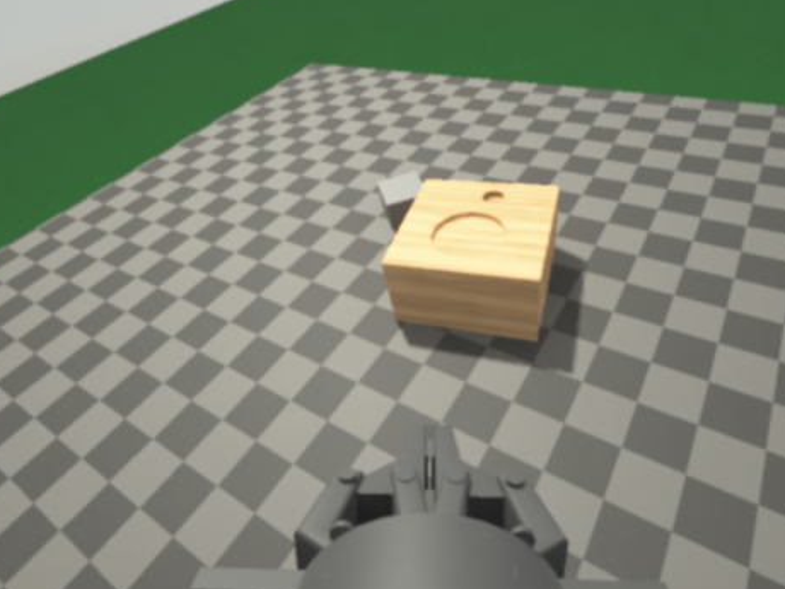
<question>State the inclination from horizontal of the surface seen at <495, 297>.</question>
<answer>90 degrees</answer>
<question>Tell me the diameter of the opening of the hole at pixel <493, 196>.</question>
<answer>0.013 m</answer>
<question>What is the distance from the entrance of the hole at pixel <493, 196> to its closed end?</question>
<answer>0.005 m</answer>
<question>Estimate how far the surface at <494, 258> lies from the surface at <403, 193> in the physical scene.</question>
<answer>0.125 m</answer>
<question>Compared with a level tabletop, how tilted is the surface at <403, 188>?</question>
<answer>0 degrees</answer>
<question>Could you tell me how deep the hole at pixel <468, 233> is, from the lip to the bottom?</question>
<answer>0.003 m</answer>
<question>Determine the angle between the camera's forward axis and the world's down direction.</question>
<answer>46 degrees</answer>
